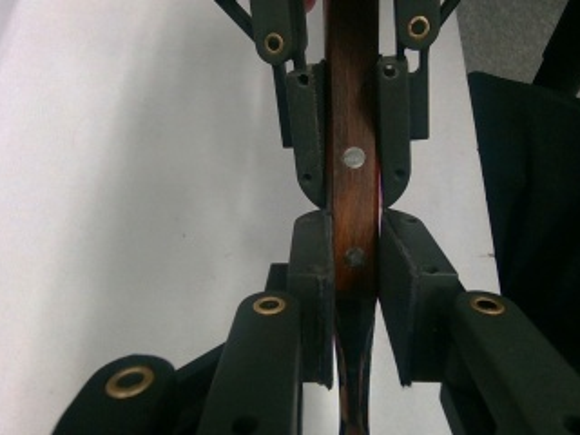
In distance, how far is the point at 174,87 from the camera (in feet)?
0.653

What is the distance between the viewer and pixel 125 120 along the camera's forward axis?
0.636 ft

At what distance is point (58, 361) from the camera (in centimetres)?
15.8

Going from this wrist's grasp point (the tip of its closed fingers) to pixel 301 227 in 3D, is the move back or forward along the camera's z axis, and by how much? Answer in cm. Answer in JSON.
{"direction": "back", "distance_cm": 2.1}

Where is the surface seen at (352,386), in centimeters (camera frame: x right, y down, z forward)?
(1.5, 4.1, 9.4)

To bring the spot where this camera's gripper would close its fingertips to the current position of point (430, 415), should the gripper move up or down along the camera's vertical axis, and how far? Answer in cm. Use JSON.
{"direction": "down", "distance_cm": 6.7}

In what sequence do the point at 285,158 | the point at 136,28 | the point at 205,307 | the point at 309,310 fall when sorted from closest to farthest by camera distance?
the point at 309,310 < the point at 205,307 < the point at 285,158 < the point at 136,28

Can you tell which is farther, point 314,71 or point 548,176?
point 548,176

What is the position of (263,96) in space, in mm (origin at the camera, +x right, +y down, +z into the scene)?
(-13, -59, 194)

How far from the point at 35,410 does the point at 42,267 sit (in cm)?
5.5

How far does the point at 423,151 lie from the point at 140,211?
13.0 cm

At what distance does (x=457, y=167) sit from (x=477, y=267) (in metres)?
0.047

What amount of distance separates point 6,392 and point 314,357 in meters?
0.141

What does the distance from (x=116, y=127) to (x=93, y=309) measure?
0.278ft

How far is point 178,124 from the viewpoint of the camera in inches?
7.54

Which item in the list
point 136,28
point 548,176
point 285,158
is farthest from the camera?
point 548,176

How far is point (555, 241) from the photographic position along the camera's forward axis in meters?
0.239

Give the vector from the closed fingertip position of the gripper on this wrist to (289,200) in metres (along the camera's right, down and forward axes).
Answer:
(-0.018, -0.015, 0.063)

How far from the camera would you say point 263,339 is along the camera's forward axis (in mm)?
61

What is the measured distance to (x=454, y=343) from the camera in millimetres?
67

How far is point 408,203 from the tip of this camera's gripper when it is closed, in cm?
6.9

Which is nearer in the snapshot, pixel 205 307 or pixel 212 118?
pixel 205 307

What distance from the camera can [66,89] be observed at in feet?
0.664

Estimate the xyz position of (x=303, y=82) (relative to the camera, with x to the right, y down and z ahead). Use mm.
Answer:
(3, -31, 91)

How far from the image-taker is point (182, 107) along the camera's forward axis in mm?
195

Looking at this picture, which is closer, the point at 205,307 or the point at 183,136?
the point at 205,307

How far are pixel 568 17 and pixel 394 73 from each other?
1.386ft
